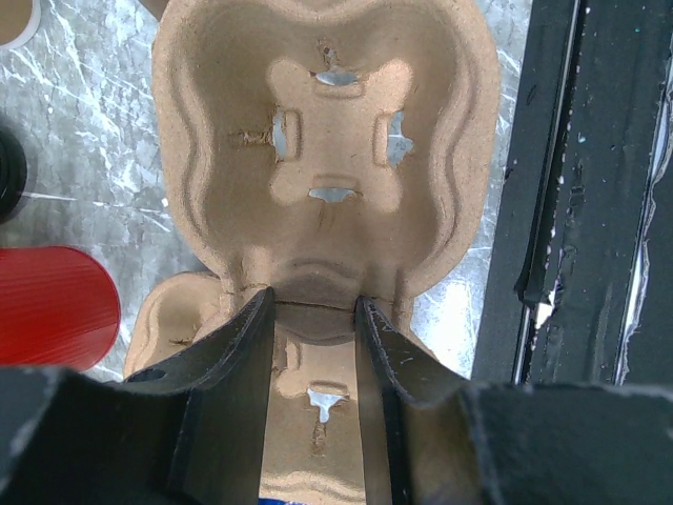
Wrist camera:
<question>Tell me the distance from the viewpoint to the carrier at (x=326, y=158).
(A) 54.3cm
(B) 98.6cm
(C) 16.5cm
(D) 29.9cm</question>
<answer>C</answer>
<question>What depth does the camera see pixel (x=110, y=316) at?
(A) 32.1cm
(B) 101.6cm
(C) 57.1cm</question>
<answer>A</answer>
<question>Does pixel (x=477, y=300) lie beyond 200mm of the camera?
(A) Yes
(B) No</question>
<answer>A</answer>
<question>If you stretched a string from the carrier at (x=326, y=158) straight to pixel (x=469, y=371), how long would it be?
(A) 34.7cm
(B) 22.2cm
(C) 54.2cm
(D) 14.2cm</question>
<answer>B</answer>
